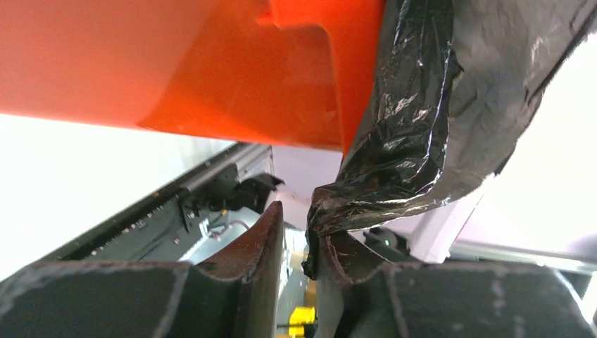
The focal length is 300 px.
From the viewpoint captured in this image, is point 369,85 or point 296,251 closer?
point 369,85

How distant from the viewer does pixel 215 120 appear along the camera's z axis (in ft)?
0.619

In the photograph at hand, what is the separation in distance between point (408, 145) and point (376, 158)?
1.3cm

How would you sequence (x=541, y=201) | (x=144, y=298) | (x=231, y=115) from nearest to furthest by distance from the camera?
(x=144, y=298) → (x=231, y=115) → (x=541, y=201)

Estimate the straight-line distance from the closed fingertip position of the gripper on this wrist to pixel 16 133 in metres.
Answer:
0.347

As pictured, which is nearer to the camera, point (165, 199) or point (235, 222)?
point (165, 199)

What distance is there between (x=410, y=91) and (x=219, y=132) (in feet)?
0.440

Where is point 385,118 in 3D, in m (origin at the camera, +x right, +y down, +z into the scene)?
(0.031, -0.019, 0.109)

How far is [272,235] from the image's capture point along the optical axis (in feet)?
0.327

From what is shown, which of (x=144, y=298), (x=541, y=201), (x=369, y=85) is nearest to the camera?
(x=144, y=298)

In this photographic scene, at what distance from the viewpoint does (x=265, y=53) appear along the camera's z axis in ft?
0.431

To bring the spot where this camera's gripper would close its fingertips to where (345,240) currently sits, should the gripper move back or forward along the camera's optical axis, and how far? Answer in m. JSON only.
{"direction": "back", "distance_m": 0.056}

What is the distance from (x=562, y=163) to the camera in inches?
27.12

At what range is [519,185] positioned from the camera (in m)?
0.732

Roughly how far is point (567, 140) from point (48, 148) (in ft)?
3.116

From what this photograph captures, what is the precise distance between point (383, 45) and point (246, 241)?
0.080 metres

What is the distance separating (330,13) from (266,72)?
4.6 centimetres

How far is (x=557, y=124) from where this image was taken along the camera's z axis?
0.667m

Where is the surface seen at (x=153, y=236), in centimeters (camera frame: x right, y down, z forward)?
(-24.4, 11.0, 50.4)

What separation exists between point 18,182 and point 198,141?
309 millimetres

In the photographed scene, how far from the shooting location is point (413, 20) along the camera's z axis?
95 mm

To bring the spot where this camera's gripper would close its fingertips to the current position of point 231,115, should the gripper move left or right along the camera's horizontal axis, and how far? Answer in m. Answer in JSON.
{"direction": "left", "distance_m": 0.038}

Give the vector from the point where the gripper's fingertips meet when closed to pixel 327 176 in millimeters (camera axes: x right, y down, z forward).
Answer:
(84, 1, 749)

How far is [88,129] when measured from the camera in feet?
1.276

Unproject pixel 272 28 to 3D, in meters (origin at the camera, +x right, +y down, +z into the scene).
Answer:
(-0.011, -0.056, 0.120)

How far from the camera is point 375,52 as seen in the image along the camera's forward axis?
0.362ft

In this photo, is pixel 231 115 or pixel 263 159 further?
pixel 263 159
